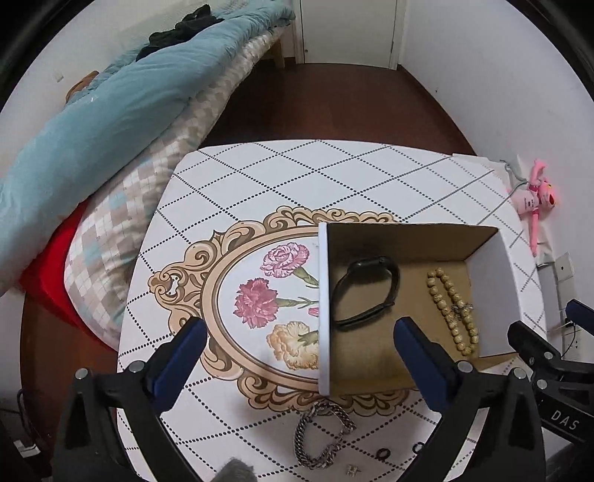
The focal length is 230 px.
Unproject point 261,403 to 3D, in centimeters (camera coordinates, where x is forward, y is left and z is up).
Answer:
(17.0, 3.3, -13.5)

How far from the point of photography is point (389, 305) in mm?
186

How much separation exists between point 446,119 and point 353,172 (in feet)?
4.334

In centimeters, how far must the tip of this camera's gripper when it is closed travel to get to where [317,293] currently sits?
8.5

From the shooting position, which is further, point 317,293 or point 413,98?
point 413,98

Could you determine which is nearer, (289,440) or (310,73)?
(289,440)

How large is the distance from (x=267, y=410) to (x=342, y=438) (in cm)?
7.2

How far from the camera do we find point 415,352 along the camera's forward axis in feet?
0.270

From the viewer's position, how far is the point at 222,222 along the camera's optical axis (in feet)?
0.836

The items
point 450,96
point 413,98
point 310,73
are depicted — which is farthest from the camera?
point 310,73

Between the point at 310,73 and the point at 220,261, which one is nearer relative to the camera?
the point at 220,261

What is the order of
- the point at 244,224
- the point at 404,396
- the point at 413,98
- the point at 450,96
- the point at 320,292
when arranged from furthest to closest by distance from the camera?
1. the point at 413,98
2. the point at 450,96
3. the point at 244,224
4. the point at 404,396
5. the point at 320,292

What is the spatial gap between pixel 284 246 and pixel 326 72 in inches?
74.28

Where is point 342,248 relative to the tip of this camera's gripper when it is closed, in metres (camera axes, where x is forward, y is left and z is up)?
(0.061, -0.037, 0.037)

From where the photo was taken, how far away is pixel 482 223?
0.236 meters

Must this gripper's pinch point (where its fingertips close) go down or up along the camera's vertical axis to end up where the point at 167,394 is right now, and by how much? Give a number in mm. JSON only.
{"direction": "down", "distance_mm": 18}

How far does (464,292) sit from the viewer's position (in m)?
0.197

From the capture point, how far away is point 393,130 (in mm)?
1010

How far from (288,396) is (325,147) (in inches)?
12.20

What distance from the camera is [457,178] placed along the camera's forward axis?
271 millimetres

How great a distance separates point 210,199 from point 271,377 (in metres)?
0.220

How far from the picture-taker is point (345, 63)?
1.507m

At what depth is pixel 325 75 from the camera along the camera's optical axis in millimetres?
1366

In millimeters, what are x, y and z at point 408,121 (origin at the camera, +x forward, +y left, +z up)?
(1055, -634, 758)

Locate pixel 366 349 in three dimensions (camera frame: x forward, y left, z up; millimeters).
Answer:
(185, -60, -87)

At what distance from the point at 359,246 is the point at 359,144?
19.8 centimetres

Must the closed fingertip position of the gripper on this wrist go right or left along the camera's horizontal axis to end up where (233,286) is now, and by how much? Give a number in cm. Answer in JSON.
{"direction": "left", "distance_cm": 6.6}
